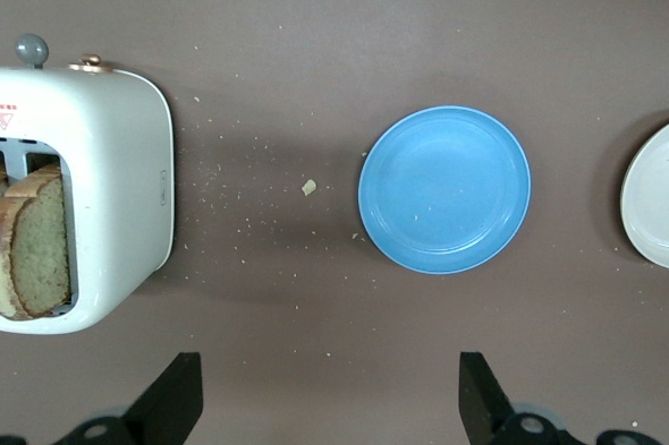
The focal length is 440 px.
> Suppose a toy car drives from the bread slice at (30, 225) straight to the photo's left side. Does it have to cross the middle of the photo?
No.
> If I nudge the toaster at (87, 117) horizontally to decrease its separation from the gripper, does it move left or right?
Right.
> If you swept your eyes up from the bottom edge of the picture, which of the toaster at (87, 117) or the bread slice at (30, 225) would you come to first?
The bread slice.
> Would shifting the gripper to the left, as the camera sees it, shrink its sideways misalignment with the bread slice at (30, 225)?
Yes.
